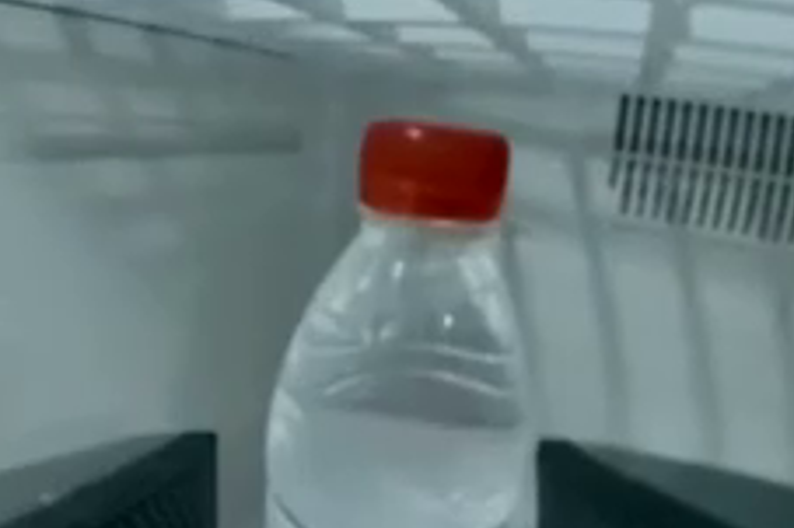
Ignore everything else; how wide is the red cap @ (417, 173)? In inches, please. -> 0.7
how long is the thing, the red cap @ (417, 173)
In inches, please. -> 1.2
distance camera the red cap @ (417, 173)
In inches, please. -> 4.0
